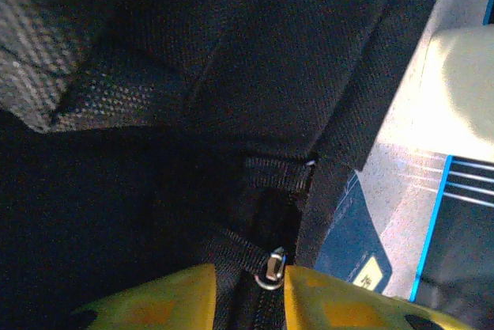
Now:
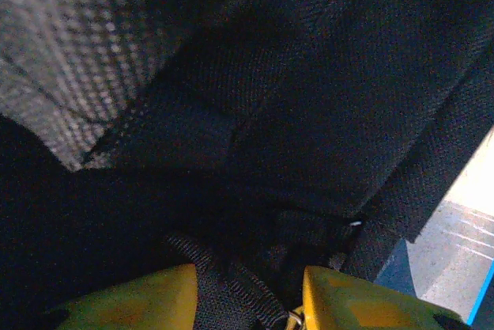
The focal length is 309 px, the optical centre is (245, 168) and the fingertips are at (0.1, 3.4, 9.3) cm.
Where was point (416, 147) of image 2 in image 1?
[351, 83]
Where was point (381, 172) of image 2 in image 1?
[324, 111]
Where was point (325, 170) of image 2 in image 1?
[274, 117]
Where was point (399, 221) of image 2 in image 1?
[347, 154]
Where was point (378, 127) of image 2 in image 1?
[314, 71]
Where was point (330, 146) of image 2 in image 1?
[275, 94]
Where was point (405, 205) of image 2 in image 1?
[349, 138]
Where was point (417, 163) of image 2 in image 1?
[354, 97]
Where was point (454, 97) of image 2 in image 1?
[375, 36]
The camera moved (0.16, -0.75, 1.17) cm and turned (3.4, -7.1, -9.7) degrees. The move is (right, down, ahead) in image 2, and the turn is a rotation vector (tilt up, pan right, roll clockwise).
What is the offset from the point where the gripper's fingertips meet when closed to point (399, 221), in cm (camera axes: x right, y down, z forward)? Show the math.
In image 1: (347, 154)
Lens distortion: small
With the camera's turn undone = (347, 154) rotated by (-3.4, 7.1, 9.7) degrees = (391, 194)
Parallax in y = 194 − 221 = -27 px
Pixels from centre = 194 − 168 = 26 px
Depth = (focal length × move down − pixels from centre × move ahead) / parallax = (309 × (-0.75) − 26 × 1.17) / (-27) = (-231.75 − 30.42) / (-27) = -262.17 / (-27) = 9.7 cm
Right of the camera = (x − centre x) × depth / focal length = (399 − 245) × 9.7 / 309 = 4.8 cm
Down from the camera = (y − centre y) × depth / focal length = (221 − 168) × 9.7 / 309 = 1.7 cm
From the fingertips = (right, down, depth) − fingertips = (4.8, 1.7, 9.7) − (0.1, 3.4, 9.3) = (4.7, -1.7, 0.4) cm
Between the fingers? maybe
